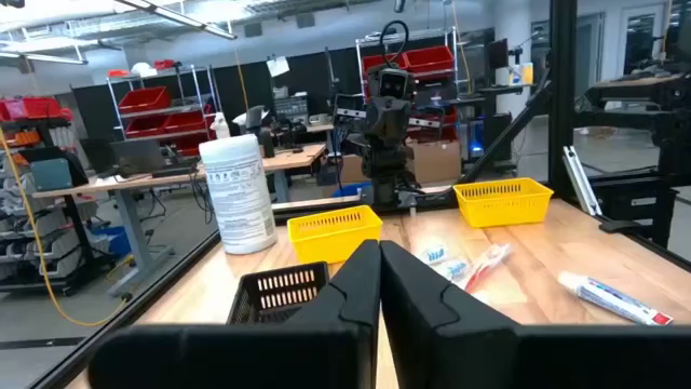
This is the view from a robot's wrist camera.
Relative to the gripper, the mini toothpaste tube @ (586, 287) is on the right.
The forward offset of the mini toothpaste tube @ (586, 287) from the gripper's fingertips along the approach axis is 24 centimetres.
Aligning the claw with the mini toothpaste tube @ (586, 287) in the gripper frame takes 26 centimetres right and 17 centimetres down.
